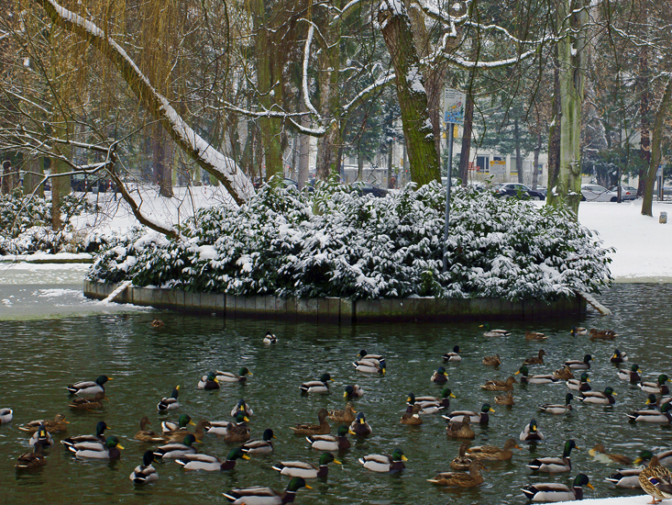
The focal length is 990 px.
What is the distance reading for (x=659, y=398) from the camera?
355 inches

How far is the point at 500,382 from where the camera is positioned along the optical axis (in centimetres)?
979

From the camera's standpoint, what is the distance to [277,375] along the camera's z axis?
1091 centimetres

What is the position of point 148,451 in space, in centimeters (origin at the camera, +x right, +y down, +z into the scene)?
(-130, 139, 716)

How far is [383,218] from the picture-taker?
15832 mm

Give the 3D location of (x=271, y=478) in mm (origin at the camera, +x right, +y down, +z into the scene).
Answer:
(-439, 1573, 7007)

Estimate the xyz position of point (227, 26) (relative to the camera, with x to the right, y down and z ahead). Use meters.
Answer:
(-1.29, -2.73, 12.23)

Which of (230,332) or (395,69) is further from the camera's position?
(395,69)

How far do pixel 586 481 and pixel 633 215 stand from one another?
41.7 m

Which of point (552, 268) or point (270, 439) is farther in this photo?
point (552, 268)

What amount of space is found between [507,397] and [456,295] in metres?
6.02

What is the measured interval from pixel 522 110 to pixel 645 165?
14167 mm

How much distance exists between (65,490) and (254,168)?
556 inches

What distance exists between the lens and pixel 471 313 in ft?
50.1

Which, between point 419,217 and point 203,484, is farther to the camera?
point 419,217

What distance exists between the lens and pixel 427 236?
15714 millimetres

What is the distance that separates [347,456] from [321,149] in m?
31.1

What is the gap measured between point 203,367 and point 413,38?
8628 mm

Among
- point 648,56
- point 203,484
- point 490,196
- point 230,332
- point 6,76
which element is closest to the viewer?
point 203,484

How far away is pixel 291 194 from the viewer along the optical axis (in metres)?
17.6

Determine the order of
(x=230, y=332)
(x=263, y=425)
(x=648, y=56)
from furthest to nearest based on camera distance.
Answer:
(x=648, y=56), (x=230, y=332), (x=263, y=425)

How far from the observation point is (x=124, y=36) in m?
14.9

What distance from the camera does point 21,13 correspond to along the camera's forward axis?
14209 mm
